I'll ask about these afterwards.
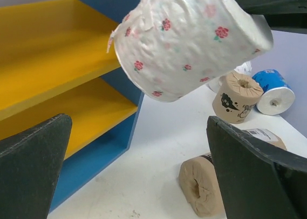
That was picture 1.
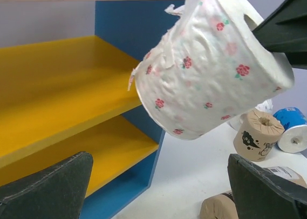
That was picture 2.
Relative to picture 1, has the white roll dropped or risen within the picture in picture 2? dropped
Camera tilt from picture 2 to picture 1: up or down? down
